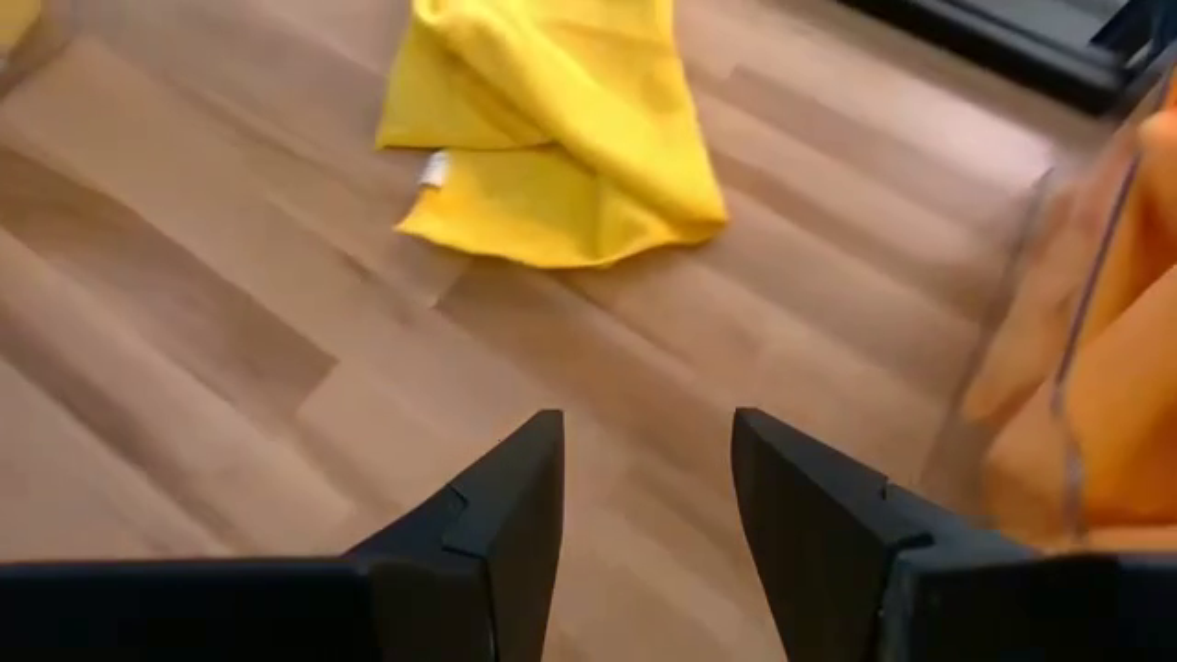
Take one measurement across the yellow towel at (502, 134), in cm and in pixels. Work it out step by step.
Actual span ≈ 16.5 cm
Edges: (379, 134), (697, 134)
Apparent span = 697 - 379 = 318 px
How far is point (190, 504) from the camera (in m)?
0.26
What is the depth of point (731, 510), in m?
0.25
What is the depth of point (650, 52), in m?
0.30
